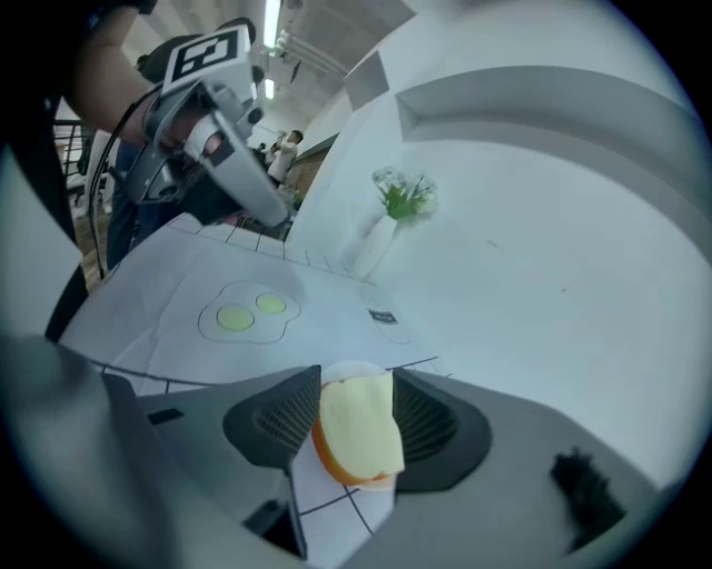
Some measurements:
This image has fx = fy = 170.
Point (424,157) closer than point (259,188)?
No
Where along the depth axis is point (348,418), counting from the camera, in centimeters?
Approximately 15.7 centimetres
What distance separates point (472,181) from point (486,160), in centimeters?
Approximately 7.9 centimetres
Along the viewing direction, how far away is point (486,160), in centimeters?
Approximately 32.8 centimetres
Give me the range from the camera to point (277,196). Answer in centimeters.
Approximately 11.8 centimetres
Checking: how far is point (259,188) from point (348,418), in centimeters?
Approximately 23.6 centimetres
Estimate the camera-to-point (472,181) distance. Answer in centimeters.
Approximately 36.2 centimetres
